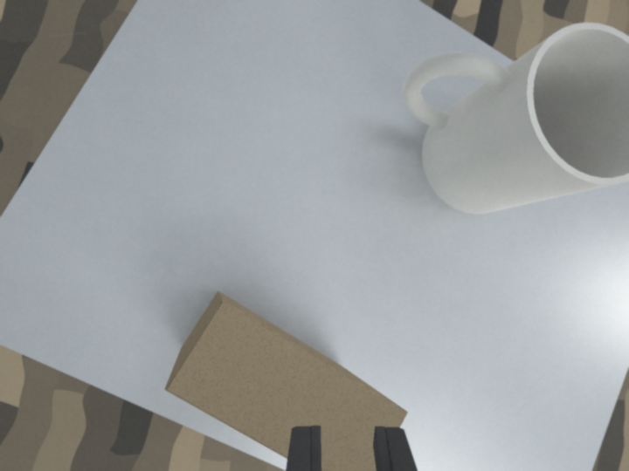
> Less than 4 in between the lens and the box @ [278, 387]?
no
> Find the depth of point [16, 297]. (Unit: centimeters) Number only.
24.3
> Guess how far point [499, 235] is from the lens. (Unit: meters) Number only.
0.305
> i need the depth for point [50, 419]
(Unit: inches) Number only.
9.5
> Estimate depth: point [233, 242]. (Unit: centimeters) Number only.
26.9
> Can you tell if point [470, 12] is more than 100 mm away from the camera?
yes
